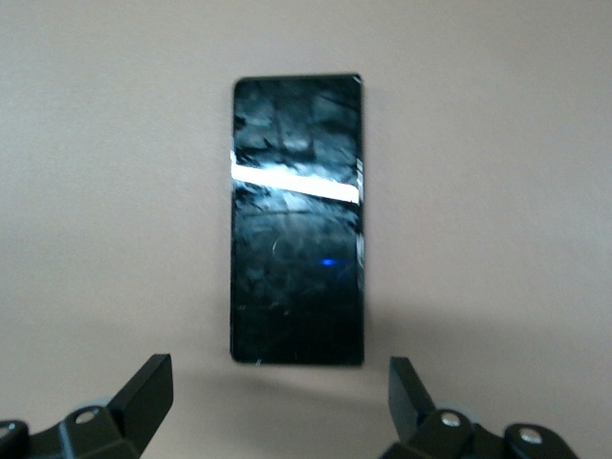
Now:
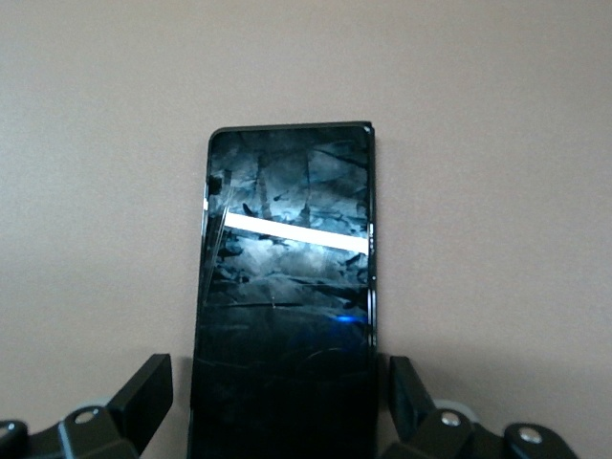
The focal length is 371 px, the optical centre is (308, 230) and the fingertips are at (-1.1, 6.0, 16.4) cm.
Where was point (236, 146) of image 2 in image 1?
[255, 92]
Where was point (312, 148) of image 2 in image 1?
[315, 94]
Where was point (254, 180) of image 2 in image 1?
[271, 119]
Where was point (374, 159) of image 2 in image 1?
[362, 107]
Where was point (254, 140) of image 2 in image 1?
[269, 87]
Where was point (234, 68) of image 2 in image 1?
[248, 23]
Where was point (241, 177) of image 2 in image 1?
[261, 117]
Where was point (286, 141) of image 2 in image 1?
[294, 88]
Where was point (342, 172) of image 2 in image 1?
[339, 115]
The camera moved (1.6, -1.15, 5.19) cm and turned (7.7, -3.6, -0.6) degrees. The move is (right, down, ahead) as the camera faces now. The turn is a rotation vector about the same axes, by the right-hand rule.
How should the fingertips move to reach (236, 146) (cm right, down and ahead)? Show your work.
In image 1: (255, 92)
Lens distortion: small
Without the rotation = (255, 92) rotated by (-7.7, 3.6, 0.6) degrees = (281, 147)
Shift in x = 281 - 236 = 45 px
Pixels from centre = 281 - 308 = -27 px
Depth = (focal length * move right - pixels from centre * move ahead) / shift = (371 * 1.6 - (-27) * 5.19) / 45 = (593.6 - (-140.13)) / 45 = 733.73 / 45 = 16.3 cm
Right of the camera = (x - centre x) * depth / focal length = (236 - 308) * 16.3 / 371 = -3.2 cm
Down from the camera = (y - centre y) * depth / focal length = (146 - 230) * 16.3 / 371 = -3.7 cm
From the fingertips = (right, down, depth) - fingertips = (-3.2, -3.7, 16.3) - (-1.1, 6.0, 16.4) = (-2.1, -9.7, -0.1) cm
If I closed now, would that point be between the fingertips? no
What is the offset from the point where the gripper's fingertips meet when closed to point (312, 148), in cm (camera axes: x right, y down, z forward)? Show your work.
In image 1: (315, 94)
Lens distortion: small
Without the rotation = (315, 94) rotated by (-7.7, 3.6, 0.6) degrees = (339, 148)
Shift in x = 339 - 312 = 27 px
Pixels from centre = 339 - 308 = 31 px
Depth = (focal length * move right - pixels from centre * move ahead) / shift = (371 * 1.6 - 31 * 5.19) / 27 = (593.6 - 160.89) / 27 = 432.71 / 27 = 16.0 cm
Right of the camera = (x - centre x) * depth / focal length = (312 - 308) * 16.0 / 371 = 0.2 cm
Down from the camera = (y - centre y) * depth / focal length = (148 - 230) * 16.0 / 371 = -3.5 cm
From the fingertips = (right, down, depth) - fingertips = (0.2, -3.5, 16.0) - (-1.1, 6.0, 16.4) = (1.3, -9.5, -0.4) cm
If I closed now, would that point be between the fingertips? no
